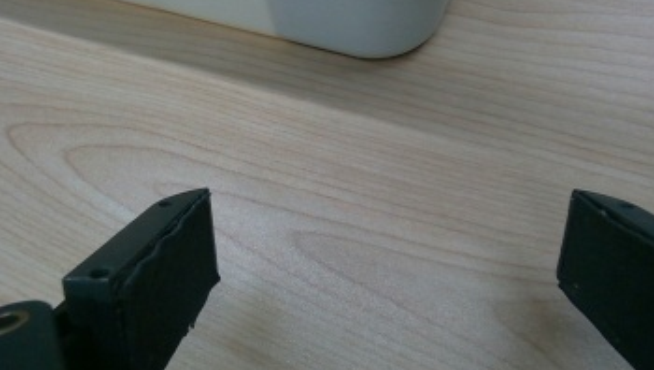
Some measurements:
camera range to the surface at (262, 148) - 137 mm.
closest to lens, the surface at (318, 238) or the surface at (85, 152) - The surface at (318, 238).
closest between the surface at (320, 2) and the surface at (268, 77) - The surface at (320, 2).
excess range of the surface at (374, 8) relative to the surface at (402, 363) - 24 mm.
